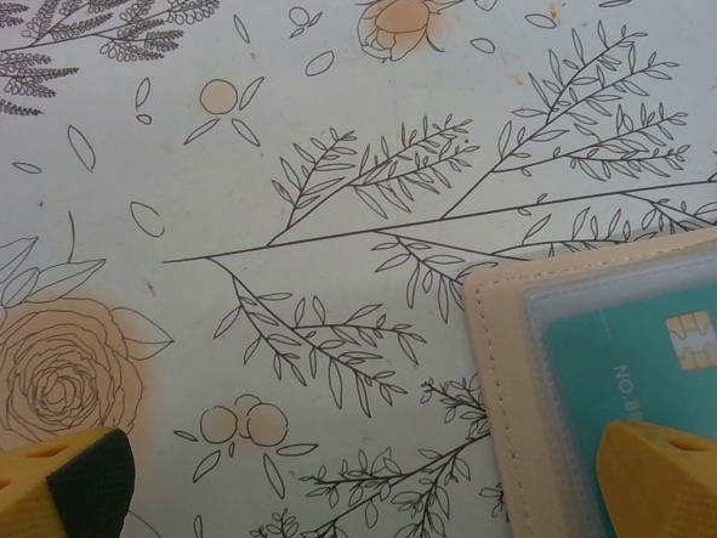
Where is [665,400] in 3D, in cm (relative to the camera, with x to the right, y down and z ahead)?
(6.4, 2.7, 9.9)

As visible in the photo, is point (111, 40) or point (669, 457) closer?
point (669, 457)

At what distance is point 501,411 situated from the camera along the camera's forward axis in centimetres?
10.3

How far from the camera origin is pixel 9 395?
0.105 metres

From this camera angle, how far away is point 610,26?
0.117 meters

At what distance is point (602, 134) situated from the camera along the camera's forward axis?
113 mm

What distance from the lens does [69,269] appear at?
0.109 m

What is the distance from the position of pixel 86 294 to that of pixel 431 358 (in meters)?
0.080

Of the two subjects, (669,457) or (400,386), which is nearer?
(669,457)

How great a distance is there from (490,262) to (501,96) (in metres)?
0.041

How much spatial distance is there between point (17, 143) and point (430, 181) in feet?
0.328

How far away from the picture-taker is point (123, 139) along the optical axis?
0.114 meters

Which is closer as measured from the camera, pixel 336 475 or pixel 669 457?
pixel 669 457

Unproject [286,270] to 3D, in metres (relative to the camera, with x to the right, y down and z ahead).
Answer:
(-0.016, 0.000, 0.109)

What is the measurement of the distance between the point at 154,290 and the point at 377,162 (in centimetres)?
5.9

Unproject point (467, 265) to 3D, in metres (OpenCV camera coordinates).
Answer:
(0.025, -0.001, 0.108)

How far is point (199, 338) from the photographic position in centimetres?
10.7

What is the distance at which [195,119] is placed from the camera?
114 mm

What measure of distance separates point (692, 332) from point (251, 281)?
9.6 centimetres

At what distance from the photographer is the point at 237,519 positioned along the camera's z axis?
10.1 centimetres

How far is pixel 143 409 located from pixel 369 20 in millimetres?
106
